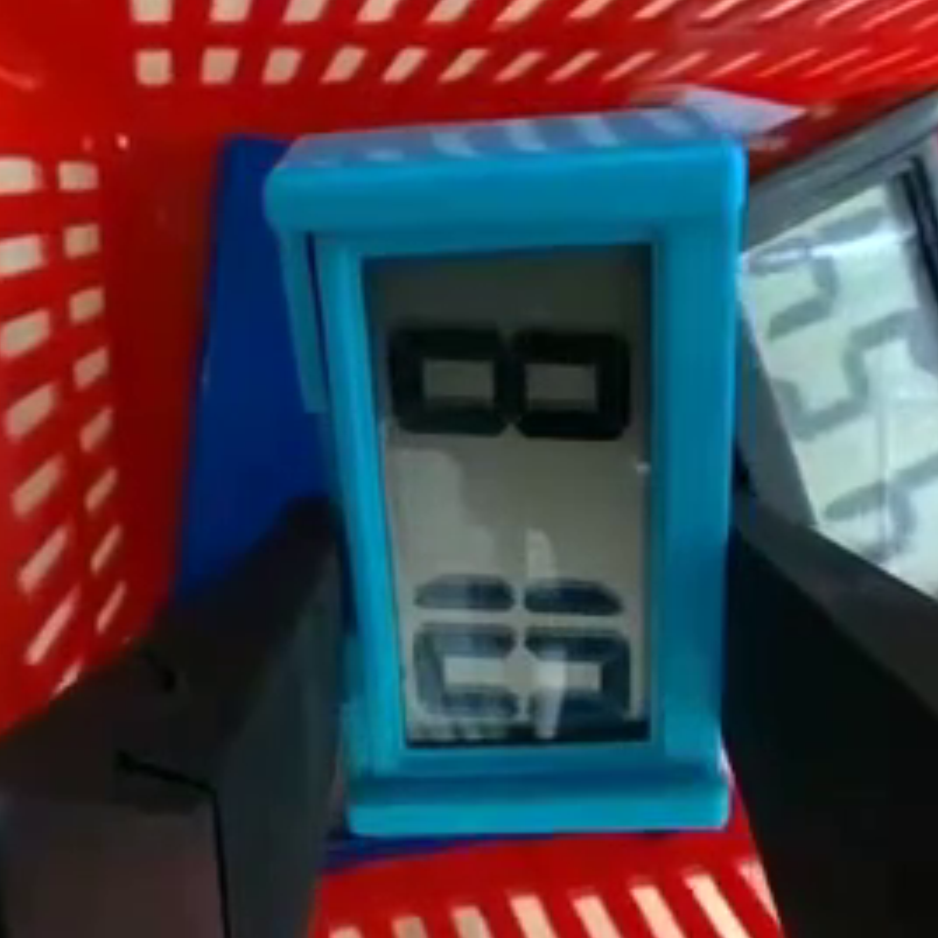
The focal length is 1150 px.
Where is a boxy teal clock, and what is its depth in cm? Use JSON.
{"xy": [505, 246], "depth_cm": 8.7}
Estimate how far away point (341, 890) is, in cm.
13.2
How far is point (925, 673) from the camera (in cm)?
7.0
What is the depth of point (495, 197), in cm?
8.4
